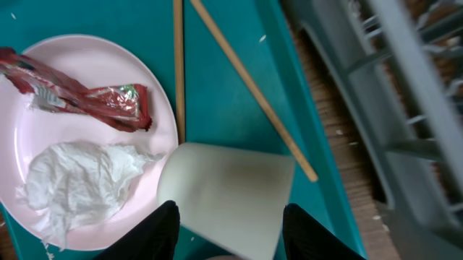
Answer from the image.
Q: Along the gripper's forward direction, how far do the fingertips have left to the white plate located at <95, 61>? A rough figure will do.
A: around 150 millimetres
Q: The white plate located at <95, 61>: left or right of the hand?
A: left
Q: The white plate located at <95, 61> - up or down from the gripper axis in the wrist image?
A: up
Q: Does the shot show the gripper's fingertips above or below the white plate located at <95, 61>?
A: below
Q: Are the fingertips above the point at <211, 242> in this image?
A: yes
